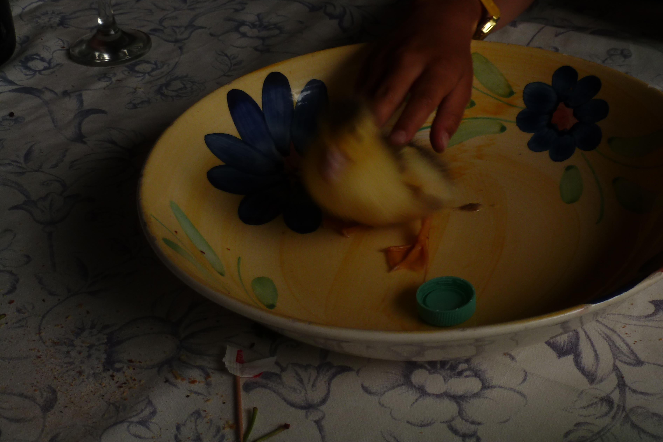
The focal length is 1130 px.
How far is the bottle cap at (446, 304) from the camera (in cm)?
60.0
